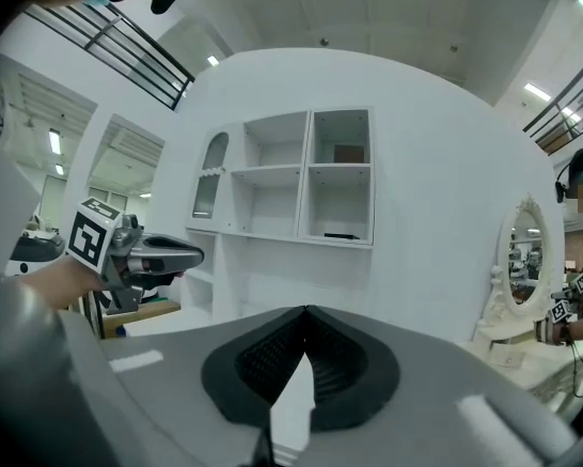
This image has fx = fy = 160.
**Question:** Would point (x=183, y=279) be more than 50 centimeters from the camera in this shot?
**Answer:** Yes

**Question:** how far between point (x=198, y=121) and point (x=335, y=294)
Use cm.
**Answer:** Approximately 205.8 centimeters

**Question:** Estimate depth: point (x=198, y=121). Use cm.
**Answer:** Approximately 141.6 centimeters

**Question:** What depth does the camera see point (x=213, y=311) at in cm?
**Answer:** Approximately 76.8 centimeters

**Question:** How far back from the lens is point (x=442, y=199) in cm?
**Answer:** Approximately 62.0 centimeters

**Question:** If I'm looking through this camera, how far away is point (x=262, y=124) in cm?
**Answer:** Approximately 82.0 centimeters

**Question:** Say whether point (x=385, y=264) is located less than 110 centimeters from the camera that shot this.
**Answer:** Yes

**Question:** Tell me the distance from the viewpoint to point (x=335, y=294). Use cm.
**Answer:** Approximately 78.4 centimeters

